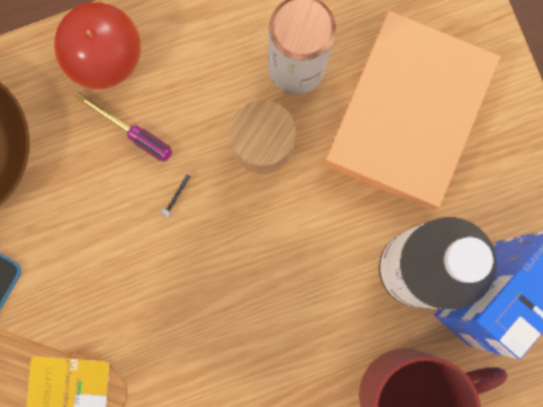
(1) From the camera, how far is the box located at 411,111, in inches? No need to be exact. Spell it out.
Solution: Thirty-two inches.
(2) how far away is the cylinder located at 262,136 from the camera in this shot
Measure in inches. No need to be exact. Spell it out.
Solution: Thirty-one inches.
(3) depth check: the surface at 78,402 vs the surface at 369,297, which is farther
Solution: The surface at 369,297.
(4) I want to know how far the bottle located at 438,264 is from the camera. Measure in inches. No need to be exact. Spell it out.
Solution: Twenty-six inches.
